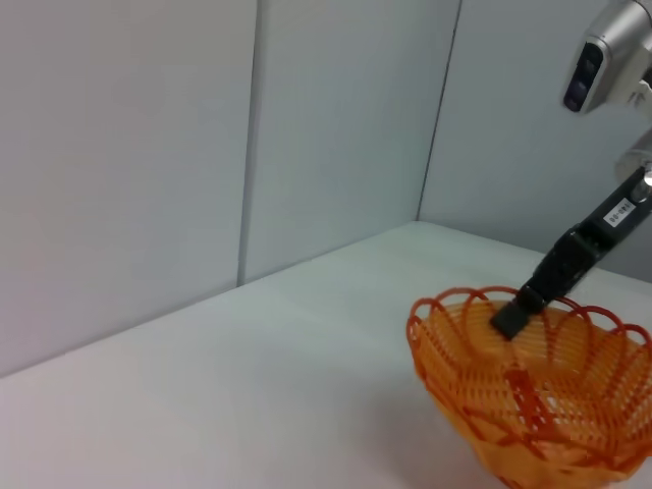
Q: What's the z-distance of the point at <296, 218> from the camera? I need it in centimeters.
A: 62.7 centimeters
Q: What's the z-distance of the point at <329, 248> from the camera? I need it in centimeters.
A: 70.3 centimeters
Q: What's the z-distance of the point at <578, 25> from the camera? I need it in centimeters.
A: 73.8 centimeters
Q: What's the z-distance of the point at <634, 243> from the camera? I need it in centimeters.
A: 77.2 centimeters
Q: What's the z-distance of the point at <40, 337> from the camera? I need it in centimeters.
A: 41.2 centimeters
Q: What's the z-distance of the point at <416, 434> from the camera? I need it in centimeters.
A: 39.4 centimeters
